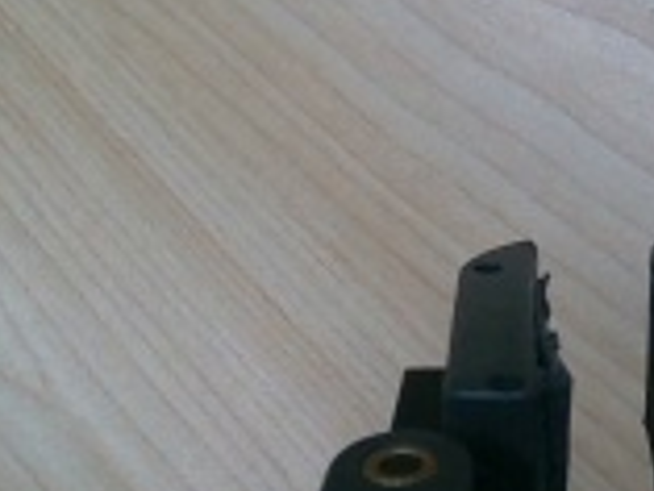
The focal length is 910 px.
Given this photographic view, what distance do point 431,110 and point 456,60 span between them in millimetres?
10

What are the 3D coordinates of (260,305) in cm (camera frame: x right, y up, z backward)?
(-1.0, -1.0, -15.6)

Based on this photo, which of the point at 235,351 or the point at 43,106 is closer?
the point at 235,351

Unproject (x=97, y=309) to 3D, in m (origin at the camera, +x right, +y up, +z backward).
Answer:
(-0.037, -0.011, -0.164)

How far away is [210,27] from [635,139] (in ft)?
0.263

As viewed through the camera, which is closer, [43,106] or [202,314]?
[202,314]

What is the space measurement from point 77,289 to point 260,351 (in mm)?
35

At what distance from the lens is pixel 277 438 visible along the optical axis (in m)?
0.149

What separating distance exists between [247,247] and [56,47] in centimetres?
5.6

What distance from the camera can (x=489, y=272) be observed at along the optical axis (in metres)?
0.095

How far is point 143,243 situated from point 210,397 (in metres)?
0.030

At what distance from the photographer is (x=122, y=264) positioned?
165 mm

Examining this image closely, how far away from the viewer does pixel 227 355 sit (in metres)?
0.155

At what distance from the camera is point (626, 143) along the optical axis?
14.6cm

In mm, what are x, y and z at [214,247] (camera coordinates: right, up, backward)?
(-18, 0, -161)

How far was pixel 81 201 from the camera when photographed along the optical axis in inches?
6.72

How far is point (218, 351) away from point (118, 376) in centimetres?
1.7

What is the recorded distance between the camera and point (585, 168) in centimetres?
14.7

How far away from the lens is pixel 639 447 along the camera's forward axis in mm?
132

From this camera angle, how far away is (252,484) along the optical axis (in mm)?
148
